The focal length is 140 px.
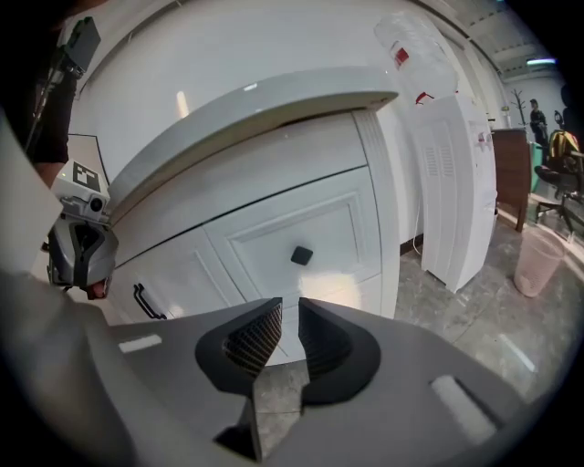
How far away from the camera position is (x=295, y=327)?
0.977ft

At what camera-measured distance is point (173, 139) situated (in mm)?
130

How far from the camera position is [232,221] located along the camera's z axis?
0.691ft

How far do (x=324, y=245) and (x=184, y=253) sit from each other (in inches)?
10.23

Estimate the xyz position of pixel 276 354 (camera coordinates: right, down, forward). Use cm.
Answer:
(-4.2, 38.8, 33.7)

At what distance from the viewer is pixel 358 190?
205 mm

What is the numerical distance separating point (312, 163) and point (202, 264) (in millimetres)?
261

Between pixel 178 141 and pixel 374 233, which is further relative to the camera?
pixel 374 233

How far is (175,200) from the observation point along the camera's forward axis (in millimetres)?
192

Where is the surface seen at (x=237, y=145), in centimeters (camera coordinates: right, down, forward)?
(-7.6, -12.3, 17.6)

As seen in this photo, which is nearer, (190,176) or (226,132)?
(226,132)

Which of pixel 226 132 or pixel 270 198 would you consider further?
pixel 270 198

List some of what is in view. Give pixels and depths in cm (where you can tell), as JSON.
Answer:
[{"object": "small black square knob", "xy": [301, 256], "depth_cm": 22.1}, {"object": "pink bucket", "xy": [538, 260]}, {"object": "drawer", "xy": [347, 229], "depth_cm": 22.8}, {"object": "black bar handle", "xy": [145, 302]}]

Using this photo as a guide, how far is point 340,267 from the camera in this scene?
9.83 inches

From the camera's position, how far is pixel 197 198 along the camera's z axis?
195 mm

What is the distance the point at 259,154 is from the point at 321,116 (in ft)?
0.363

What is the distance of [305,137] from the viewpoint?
0.587ft

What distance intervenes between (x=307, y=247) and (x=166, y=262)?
290mm
